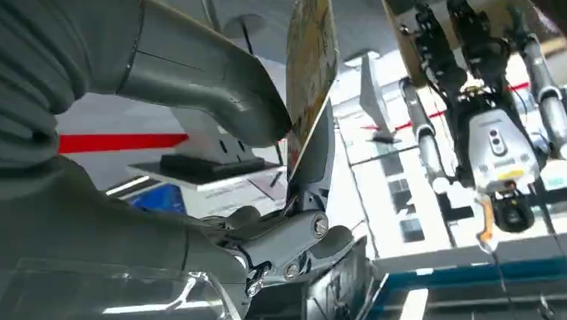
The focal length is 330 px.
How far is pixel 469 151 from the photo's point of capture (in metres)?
1.59

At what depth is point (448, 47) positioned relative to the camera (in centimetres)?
167.8

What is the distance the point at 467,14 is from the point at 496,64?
327 millimetres

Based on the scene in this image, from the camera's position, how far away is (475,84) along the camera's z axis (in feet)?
5.60

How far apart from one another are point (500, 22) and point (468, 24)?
218 mm

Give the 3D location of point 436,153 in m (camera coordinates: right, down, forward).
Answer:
(0.794, -0.034, 1.707)

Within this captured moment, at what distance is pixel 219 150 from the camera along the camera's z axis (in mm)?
1088

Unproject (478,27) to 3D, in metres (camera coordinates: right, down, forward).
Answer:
(0.976, -0.665, 1.627)

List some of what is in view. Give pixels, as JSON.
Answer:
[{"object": "card", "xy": [310, 53]}]

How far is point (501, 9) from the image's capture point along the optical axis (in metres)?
1.72

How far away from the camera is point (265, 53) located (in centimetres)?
278.6

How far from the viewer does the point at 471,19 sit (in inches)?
64.74

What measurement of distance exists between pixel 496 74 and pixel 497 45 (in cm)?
17.6

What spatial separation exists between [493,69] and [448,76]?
19.6 centimetres

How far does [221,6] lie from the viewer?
6.338 ft
